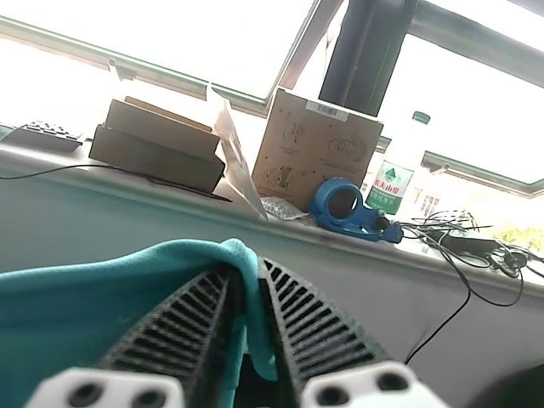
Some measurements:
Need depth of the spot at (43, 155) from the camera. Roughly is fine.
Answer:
634 millimetres.
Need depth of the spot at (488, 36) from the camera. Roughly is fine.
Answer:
920 millimetres.
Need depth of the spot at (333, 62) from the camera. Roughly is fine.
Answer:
878 millimetres.
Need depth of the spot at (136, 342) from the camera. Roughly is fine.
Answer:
90 millimetres.
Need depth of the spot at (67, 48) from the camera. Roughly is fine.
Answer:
972 millimetres.
